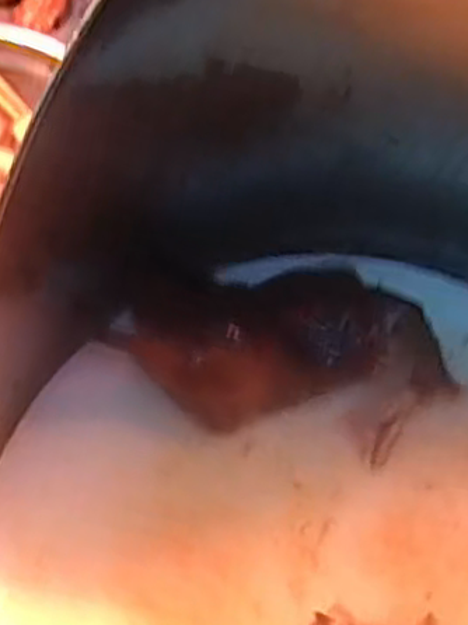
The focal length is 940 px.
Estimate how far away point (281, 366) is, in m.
0.486
